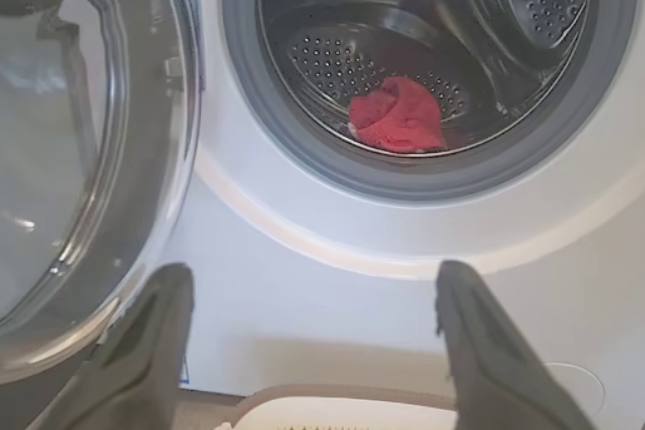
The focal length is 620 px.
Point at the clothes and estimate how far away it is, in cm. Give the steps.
Position in the image: (397, 117)
Endpoints: (350, 120), (439, 110)
Span in pixels = √((439 - 350)² + (120 - 110)²) = 90 px
True span ≈ 8.0 cm
Distance from the camera = focal length · true span / span in pixels = 620 · 8.0 / 90 = 55.1 cm
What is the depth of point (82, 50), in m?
0.39
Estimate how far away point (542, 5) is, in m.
0.48
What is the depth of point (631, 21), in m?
0.48
